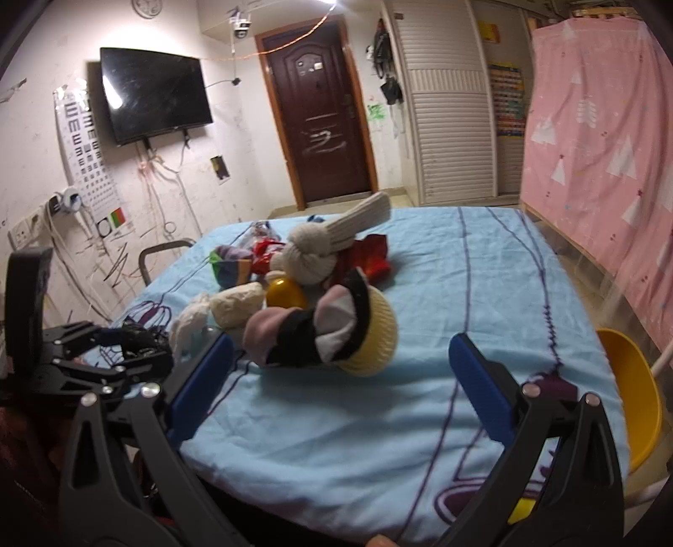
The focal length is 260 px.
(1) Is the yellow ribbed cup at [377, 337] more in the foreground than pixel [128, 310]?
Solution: yes
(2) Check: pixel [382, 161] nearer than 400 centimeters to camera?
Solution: yes
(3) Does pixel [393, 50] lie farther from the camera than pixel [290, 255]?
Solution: yes
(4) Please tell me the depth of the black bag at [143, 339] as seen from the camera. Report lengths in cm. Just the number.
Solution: 16.7
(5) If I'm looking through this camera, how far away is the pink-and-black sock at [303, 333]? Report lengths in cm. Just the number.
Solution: 15.5
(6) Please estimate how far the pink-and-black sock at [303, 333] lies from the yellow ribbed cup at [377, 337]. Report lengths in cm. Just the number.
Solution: 4.5
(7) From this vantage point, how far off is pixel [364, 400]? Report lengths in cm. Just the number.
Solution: 14.8
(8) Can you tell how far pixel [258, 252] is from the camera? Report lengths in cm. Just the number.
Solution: 30.9
